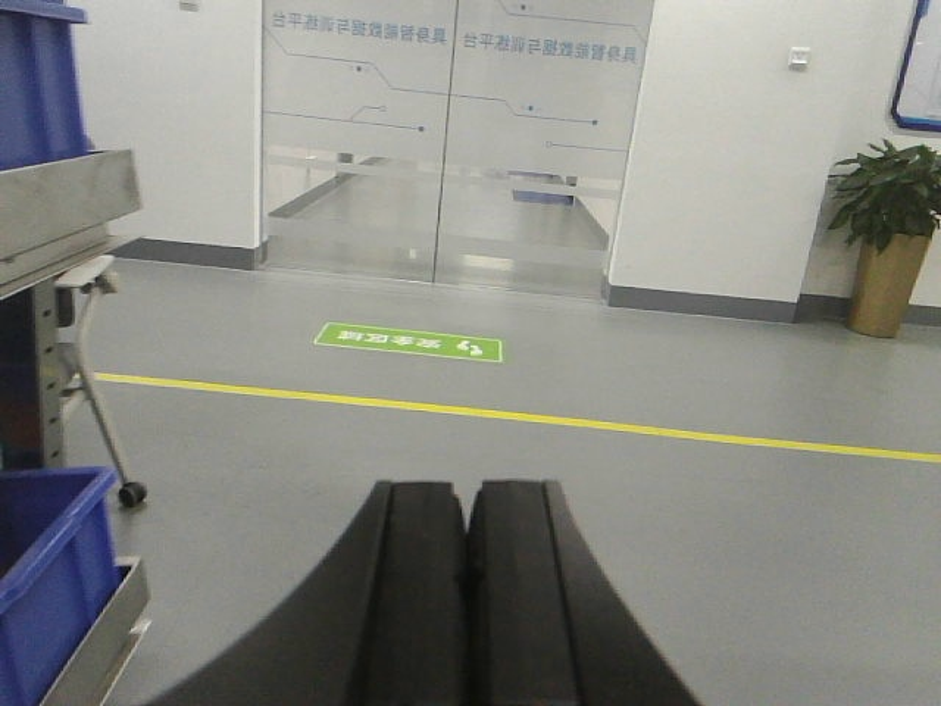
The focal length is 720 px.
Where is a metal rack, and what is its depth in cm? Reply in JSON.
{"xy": [68, 197], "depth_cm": 71.7}
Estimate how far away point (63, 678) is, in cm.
80.2
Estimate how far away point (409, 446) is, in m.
2.12
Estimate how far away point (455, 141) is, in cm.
359.6
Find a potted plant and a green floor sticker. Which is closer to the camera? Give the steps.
Potted plant: at (891, 222), depth ~ 341.0 cm
Green floor sticker: at (409, 343), depth ~ 293.6 cm
Depths: 293.6 < 341.0
Answer: green floor sticker
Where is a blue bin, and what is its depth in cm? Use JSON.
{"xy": [53, 589], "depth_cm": 80.6}
